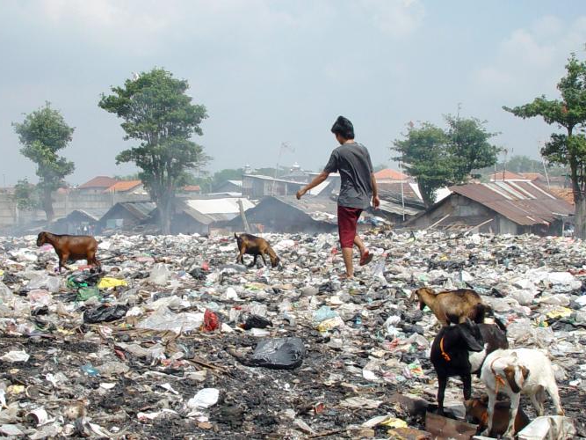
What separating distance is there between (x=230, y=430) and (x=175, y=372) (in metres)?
0.81

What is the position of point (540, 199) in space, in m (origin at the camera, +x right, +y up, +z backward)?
(11.32, 0.94, -32.02)

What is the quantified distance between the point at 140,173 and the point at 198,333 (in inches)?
922

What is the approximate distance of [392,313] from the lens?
5607 mm

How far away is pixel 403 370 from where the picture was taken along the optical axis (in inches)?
173

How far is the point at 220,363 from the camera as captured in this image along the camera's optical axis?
13.9 feet

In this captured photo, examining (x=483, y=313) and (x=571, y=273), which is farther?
(x=571, y=273)

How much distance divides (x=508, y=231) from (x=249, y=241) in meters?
18.5

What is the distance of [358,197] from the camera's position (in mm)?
6673

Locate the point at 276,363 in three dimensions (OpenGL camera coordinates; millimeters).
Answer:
(-101, -858, -4207)

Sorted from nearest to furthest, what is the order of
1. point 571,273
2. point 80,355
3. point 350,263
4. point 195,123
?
1. point 80,355
2. point 350,263
3. point 571,273
4. point 195,123

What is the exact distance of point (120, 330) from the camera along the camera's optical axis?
493 cm

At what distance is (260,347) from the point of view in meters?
4.38

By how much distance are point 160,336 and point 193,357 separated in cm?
56

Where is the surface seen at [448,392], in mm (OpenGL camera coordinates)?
(889, -988, -4006)

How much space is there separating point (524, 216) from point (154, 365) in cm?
2365

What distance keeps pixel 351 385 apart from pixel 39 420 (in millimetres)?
1740

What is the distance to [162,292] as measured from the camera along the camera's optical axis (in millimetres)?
6279

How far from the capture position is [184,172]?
27.9 meters

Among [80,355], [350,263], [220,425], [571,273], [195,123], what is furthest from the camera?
[195,123]

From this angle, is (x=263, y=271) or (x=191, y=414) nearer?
(x=191, y=414)

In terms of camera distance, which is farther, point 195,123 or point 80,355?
point 195,123

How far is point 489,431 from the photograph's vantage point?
3.21 metres
